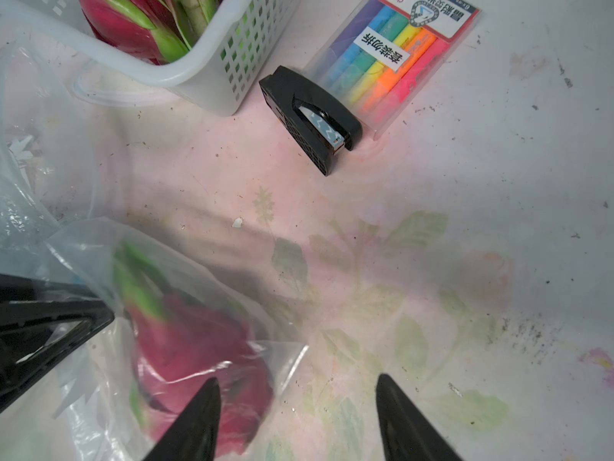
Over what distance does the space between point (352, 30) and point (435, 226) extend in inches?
7.73

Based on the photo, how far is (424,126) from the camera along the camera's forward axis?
0.249 meters

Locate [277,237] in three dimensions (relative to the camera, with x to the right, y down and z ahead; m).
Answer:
(-0.029, 0.007, 0.249)

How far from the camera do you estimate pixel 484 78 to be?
250mm

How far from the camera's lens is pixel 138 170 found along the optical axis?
0.286m

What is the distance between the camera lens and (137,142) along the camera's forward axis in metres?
0.293

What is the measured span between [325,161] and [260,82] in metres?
0.098

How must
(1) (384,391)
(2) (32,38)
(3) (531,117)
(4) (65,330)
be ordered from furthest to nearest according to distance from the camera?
(2) (32,38) > (3) (531,117) > (4) (65,330) > (1) (384,391)

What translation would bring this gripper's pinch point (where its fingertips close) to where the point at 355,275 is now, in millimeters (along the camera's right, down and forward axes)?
(48, -16, 140)

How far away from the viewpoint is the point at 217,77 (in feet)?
0.685

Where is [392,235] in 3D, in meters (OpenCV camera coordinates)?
(0.075, 0.005, 0.235)

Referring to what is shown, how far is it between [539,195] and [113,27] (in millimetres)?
398

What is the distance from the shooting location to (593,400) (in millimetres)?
194

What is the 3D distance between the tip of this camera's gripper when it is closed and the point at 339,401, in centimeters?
14.9

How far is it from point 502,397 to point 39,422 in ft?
1.427

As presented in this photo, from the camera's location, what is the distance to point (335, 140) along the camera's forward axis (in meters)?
0.232

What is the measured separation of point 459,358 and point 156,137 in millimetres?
362

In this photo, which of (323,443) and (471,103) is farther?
(471,103)

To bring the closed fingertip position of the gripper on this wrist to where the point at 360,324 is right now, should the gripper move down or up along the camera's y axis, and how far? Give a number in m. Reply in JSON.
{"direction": "down", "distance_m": 0.022}

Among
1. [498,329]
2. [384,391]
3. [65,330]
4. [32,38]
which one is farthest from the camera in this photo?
[32,38]

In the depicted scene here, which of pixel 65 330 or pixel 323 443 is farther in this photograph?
pixel 323 443

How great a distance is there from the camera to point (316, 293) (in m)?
0.234

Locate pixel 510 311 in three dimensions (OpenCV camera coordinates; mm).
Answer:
(160, 60, 212)

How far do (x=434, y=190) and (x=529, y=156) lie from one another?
0.079 metres

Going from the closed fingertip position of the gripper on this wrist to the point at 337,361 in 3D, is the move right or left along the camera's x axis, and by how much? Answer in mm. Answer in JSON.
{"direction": "right", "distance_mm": 31}

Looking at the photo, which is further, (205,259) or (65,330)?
(205,259)

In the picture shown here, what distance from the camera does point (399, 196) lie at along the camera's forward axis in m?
0.241
